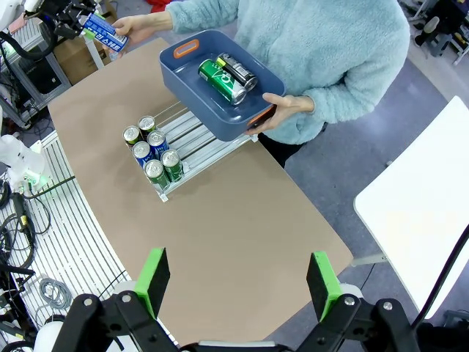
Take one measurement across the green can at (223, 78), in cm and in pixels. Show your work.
Actual span ≈ 5.2 cm
Edges: (215, 89), (229, 73)
Span in the image = √((229 - 215)² + (89 - 73)²) = 21 px
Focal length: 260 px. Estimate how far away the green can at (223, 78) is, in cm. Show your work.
Distance = focal length · actual span / span in the image = 260 · 5.2 / 21 = 64.4 cm
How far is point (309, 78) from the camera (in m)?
0.647
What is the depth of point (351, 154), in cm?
192.8
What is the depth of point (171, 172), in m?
0.730
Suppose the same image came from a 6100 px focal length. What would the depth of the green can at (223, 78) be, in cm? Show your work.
Distance = focal length · actual span / span in the image = 6100 · 5.2 / 21 = 1510.5 cm
